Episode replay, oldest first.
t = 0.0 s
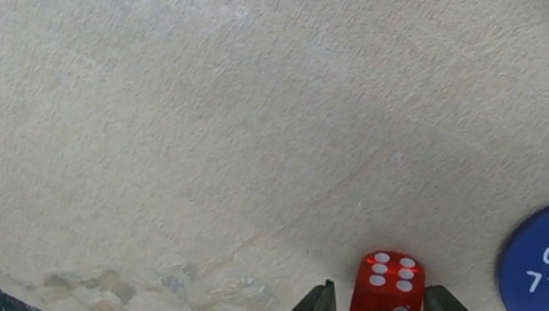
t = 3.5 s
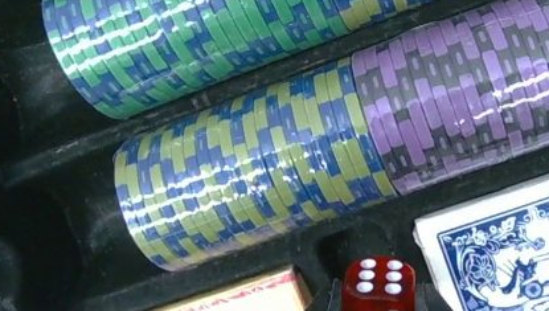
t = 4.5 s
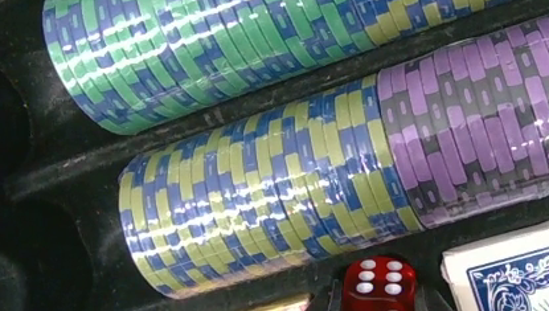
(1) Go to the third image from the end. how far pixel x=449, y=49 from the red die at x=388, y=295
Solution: 6.2 cm.
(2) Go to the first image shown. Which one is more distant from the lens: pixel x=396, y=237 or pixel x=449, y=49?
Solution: Pixel x=396, y=237.
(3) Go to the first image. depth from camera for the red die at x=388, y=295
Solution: 14.0 cm.
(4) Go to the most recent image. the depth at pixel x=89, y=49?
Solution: 13.5 cm.
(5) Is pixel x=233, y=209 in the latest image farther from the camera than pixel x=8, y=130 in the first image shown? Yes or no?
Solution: No.
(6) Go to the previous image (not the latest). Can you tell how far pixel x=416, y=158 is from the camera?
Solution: 13.5 cm.
